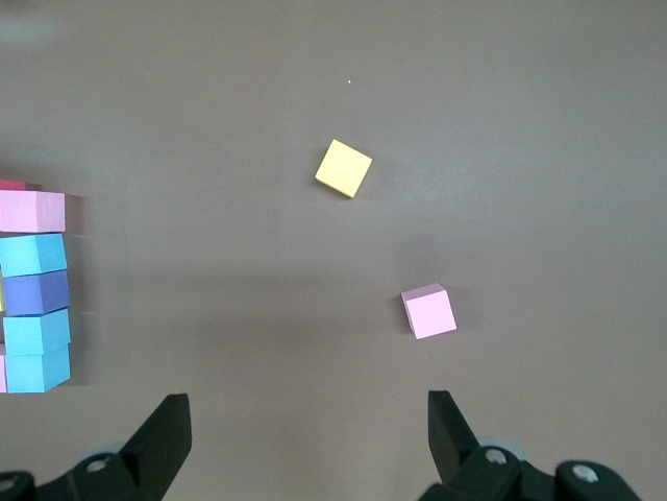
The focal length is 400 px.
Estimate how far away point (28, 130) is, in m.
0.65
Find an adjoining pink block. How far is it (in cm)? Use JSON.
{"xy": [5, 185], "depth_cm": 61.7}
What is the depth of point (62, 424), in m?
0.70
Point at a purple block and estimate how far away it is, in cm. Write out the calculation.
Position in the image: (31, 294)
Opposite edges: (34, 275), (39, 314)
Size in the image = sqrt((39 - 34)^2 + (314 - 275)^2) = 39 px
Actual size: about 6.1 cm
Depth = focal length * actual size / size in the image = 400 * 6.1 / 39 = 62.6 cm
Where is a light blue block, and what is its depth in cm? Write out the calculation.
Position in the image: (35, 334)
Opposite edges: (34, 315), (40, 354)
Size in the image = sqrt((40 - 34)^2 + (354 - 315)^2) = 39 px
Actual size: about 6.2 cm
Depth = focal length * actual size / size in the image = 400 * 6.2 / 39 = 63.6 cm
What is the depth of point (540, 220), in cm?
62.4
